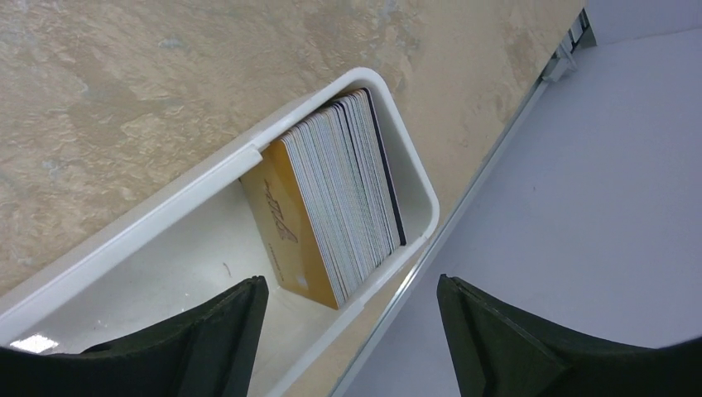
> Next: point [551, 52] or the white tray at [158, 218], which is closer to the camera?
That's the white tray at [158, 218].
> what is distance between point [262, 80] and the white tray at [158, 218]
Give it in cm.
That's roughly 11 centimeters.
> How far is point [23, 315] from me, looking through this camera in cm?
Depth: 10 centimeters.
